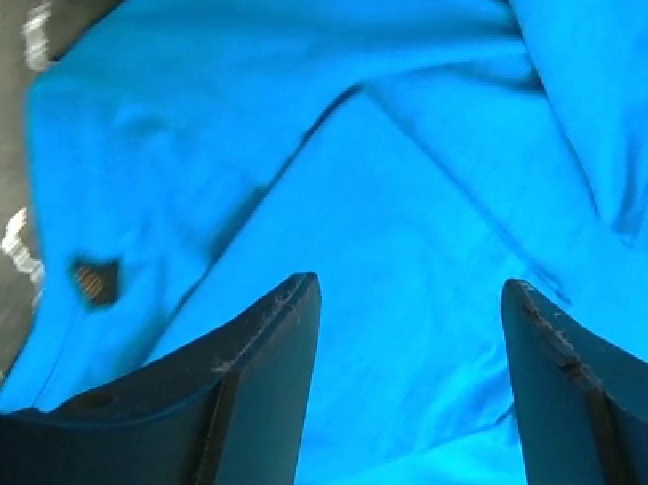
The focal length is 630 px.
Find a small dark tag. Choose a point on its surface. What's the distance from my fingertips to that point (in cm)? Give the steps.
Where the fingertips would meet: at (410, 293), depth ≈ 14.9 cm
Small dark tag: at (93, 284), depth ≈ 21.2 cm
Ahead = object depth - fingertip depth = 21.2 - 14.9 = 6.3 cm
Right of the fingertips ≈ -10.9 cm
Down from the fingertips ≈ 0.5 cm
Straight-line distance = √(ahead² + right² + down²) = √(6.3² + (-10.9)² + 0.5²) = 12.6 cm
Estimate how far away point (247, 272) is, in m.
0.234
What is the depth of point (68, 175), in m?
0.197
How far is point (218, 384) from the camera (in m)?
0.081
